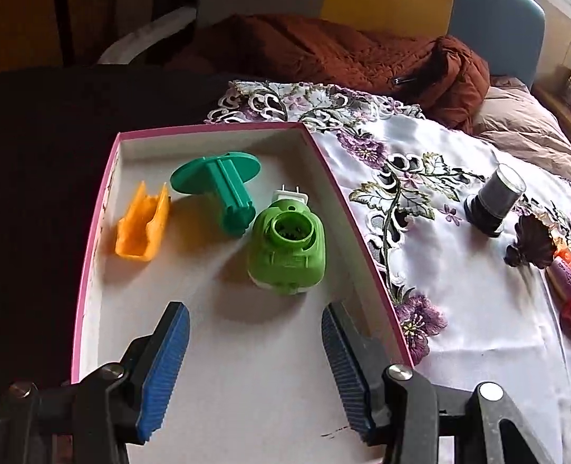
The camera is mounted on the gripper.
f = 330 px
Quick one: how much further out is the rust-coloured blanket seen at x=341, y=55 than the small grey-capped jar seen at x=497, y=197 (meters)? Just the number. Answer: 0.362
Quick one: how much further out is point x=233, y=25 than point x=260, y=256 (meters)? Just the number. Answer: 0.494
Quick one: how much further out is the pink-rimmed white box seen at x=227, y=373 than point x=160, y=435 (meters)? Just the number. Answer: 0.032
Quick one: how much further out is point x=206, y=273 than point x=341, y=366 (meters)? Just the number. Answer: 0.134
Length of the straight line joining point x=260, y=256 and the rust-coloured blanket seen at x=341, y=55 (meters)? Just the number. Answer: 0.623
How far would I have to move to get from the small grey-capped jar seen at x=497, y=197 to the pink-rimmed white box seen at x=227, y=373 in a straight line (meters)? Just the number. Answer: 0.303
